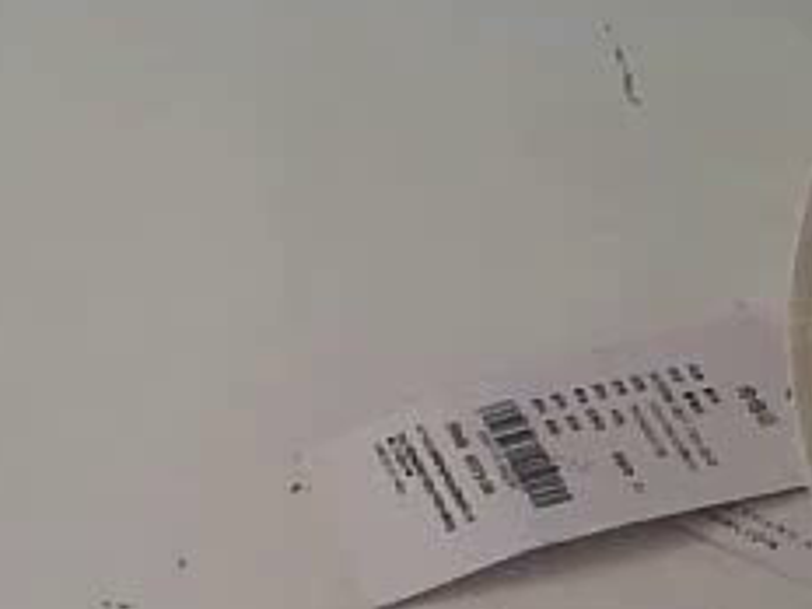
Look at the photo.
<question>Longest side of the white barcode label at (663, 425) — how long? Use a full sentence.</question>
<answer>End to end, the white barcode label at (663, 425) spans about 10.1 centimetres.</answer>
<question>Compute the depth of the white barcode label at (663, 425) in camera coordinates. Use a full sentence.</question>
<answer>In camera coordinates, the white barcode label at (663, 425) has a depth of 35.8 centimetres.</answer>
